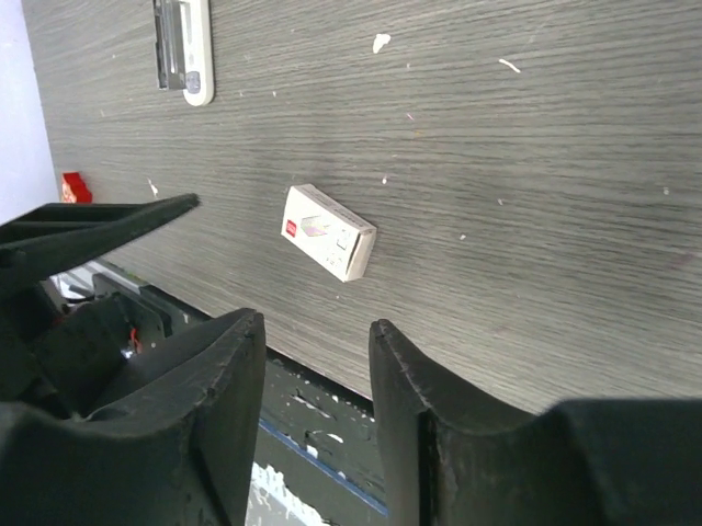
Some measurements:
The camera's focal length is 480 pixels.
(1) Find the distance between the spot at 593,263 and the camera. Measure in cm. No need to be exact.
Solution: Approximately 17 cm
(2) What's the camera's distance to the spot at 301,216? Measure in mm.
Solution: Approximately 258 mm
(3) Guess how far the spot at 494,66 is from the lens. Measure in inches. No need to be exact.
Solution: Approximately 7 in
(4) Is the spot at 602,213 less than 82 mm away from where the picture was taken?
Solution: No
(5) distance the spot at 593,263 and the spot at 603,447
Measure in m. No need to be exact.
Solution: Approximately 0.16 m
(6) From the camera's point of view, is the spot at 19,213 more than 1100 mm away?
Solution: No
